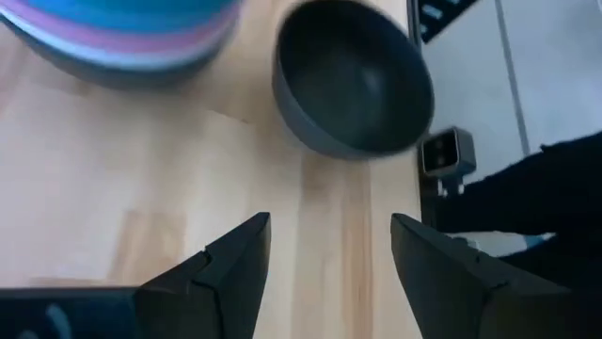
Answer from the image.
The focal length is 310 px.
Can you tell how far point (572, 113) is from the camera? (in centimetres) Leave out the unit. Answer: 214.2
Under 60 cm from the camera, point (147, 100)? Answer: yes
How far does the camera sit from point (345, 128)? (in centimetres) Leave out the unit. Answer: 28.9
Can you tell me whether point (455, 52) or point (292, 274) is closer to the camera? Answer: point (292, 274)
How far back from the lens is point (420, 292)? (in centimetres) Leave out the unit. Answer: 8.5
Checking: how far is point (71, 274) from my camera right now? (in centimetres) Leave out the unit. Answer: 19.5
